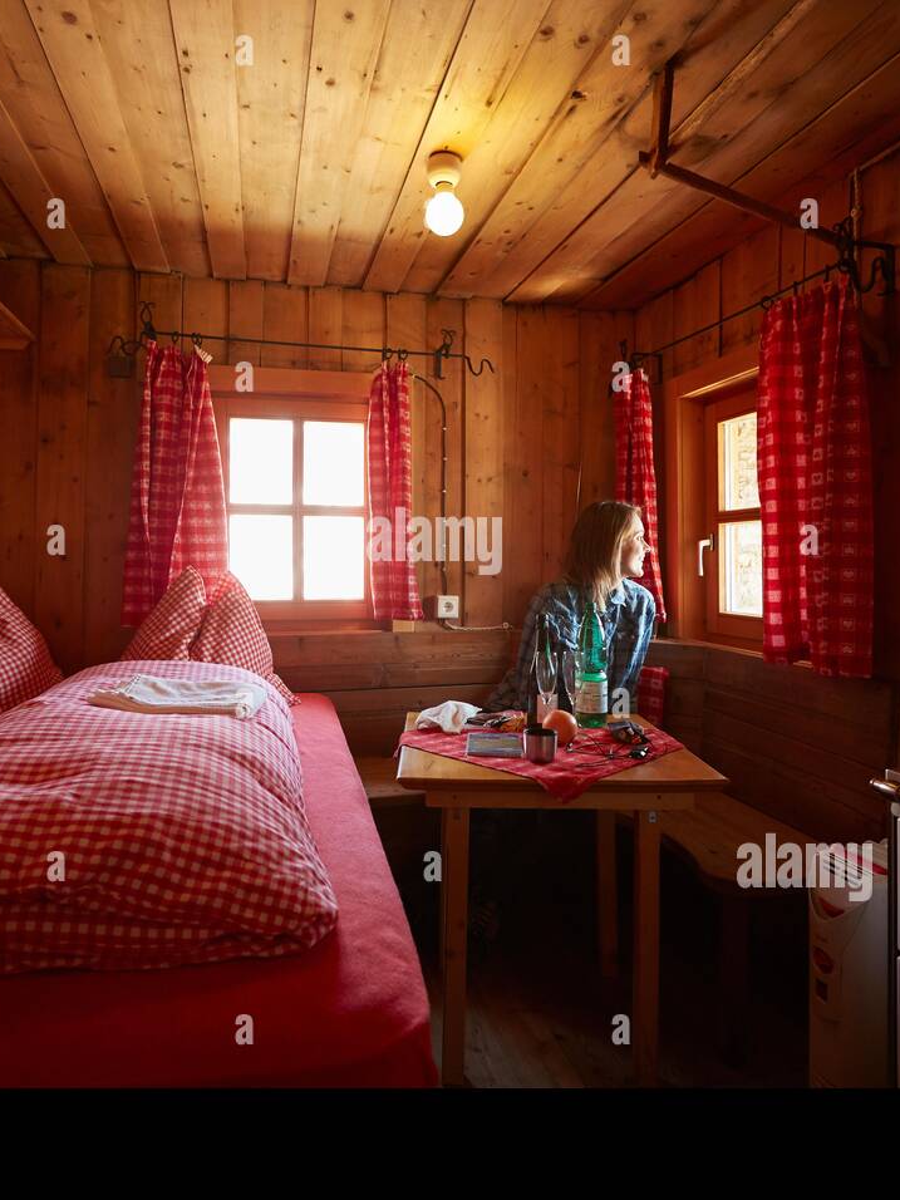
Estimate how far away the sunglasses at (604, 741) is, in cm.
198.3
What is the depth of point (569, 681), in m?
2.49
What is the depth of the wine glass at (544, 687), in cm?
260.2
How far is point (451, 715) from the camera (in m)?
2.20
